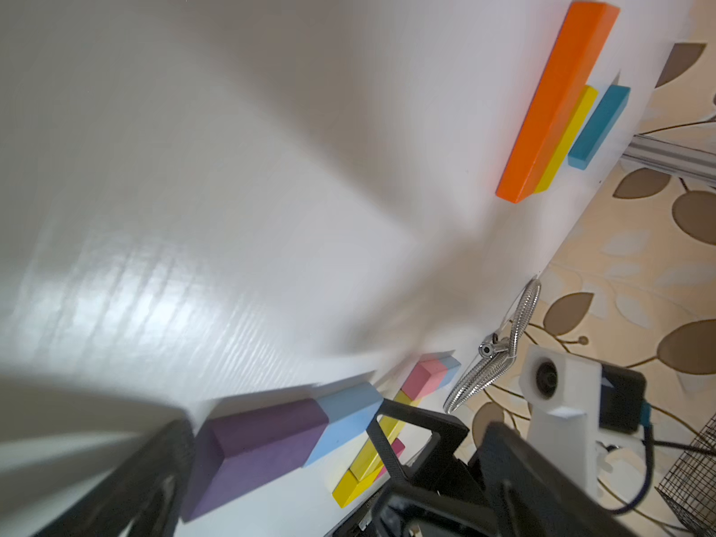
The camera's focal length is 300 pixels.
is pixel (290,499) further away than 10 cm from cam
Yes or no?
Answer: Yes.
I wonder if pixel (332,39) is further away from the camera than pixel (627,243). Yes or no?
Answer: No.
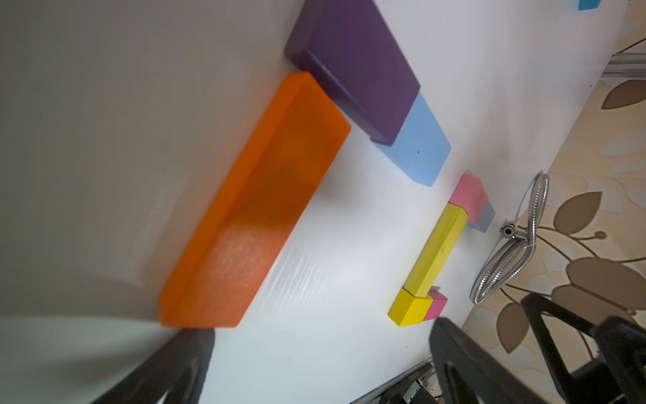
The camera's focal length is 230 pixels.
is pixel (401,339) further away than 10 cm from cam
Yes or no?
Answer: Yes.
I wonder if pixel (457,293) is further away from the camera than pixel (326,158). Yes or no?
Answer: Yes.
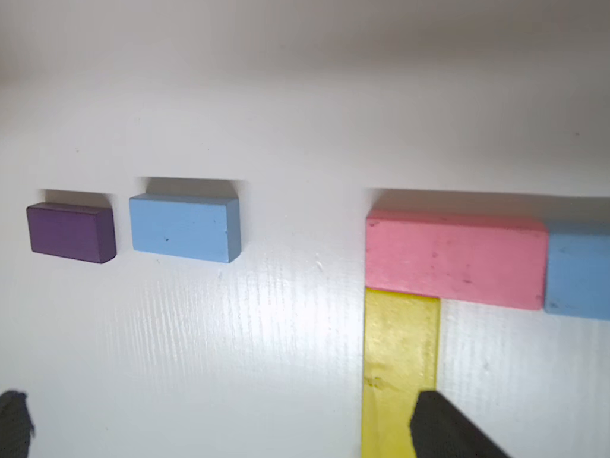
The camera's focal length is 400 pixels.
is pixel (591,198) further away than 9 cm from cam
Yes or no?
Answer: Yes.
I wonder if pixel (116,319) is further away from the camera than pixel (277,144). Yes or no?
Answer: Yes.
